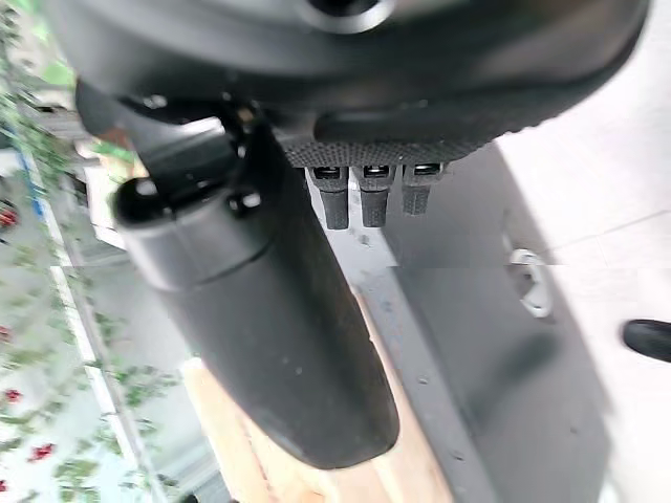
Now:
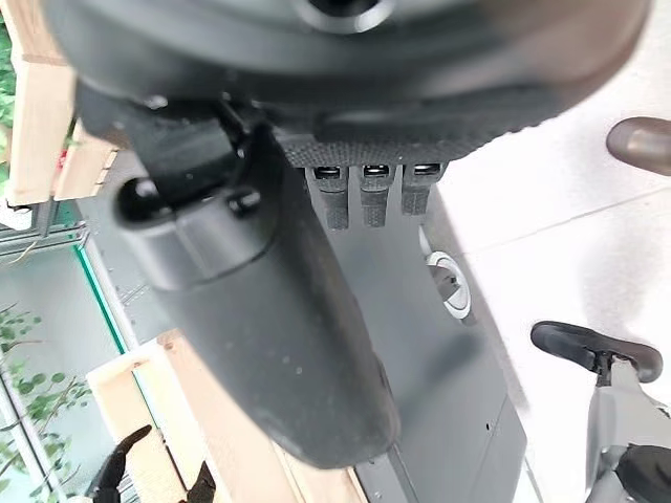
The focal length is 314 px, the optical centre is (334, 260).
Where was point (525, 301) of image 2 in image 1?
[613, 296]
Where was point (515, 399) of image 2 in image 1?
[600, 402]
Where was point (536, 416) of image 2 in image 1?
[625, 420]
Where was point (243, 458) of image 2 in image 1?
hidden
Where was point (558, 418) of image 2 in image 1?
[650, 422]
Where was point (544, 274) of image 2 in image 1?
[635, 266]
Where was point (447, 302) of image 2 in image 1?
[524, 300]
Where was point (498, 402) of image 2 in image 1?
[582, 404]
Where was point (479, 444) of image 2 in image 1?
[564, 447]
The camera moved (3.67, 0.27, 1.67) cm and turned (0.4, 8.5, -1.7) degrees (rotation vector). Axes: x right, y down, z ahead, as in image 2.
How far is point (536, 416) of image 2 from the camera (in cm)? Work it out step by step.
Same point in image 1: (625, 420)
Lens distortion: small
Corrected for the turn = (625, 420) rotated by (-0.4, -8.5, 1.7) degrees = (545, 412)
Disparity in x = 545 - 536 = 9 px, too small to triangulate
Depth ~ 64.5 cm
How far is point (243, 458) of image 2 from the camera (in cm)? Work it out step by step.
Same point in image 1: hidden, so can't triangulate
Depth ~ 32.2 cm
